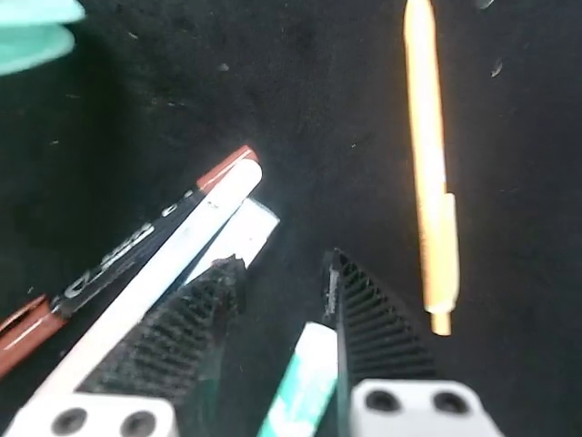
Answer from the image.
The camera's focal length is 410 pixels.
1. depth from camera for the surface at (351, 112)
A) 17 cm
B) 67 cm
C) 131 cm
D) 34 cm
A
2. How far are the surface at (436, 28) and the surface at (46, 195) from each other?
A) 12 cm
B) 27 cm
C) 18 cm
C
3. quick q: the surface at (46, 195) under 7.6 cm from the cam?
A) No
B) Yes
A
